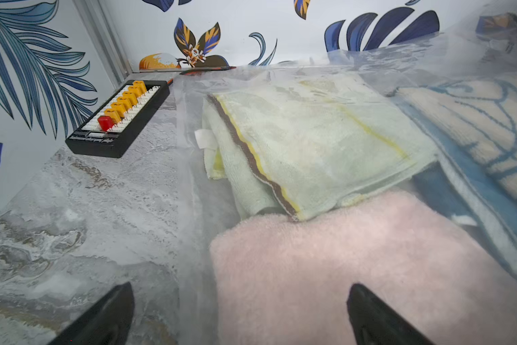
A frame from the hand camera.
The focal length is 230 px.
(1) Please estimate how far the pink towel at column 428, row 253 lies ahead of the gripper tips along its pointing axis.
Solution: About 40 millimeters
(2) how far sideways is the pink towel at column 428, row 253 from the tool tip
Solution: 114 millimeters right
